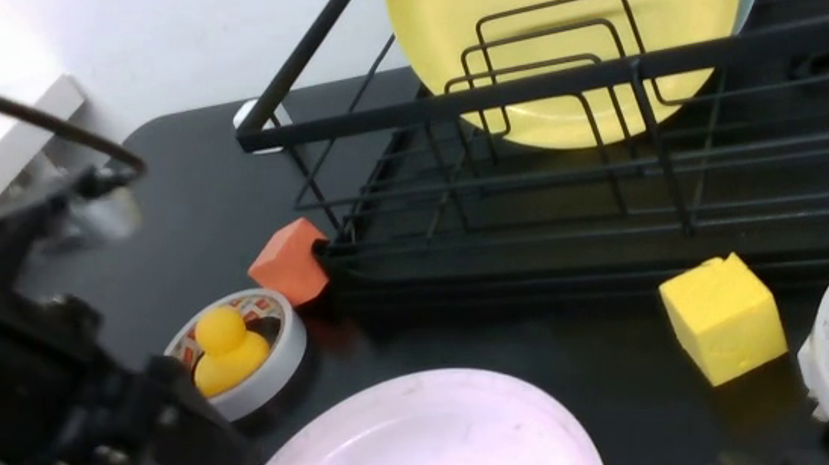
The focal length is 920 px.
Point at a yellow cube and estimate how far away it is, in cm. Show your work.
Location: (723, 314)
Opposite edges: (700, 267), (750, 368)
Apparent size = sqrt((750 - 700)**2 + (368 - 267)**2) = 113 px
Real size ~ 5.0 cm
Depth = focal length * real size / apparent size = 920 * 5.0 / 113 = 40.7 cm
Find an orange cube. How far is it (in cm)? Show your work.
Location: (285, 267)
Opposite edges: (277, 291), (320, 232)
Apparent size = sqrt((320 - 277)**2 + (291 - 232)**2) = 73 px
Real size ~ 4.5 cm
Depth = focal length * real size / apparent size = 920 * 4.5 / 73 = 56.7 cm
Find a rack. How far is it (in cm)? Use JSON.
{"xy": [770, 165], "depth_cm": 48.4}
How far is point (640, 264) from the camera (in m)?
0.467
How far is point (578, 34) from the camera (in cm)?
52.5
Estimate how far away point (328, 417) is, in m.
0.474
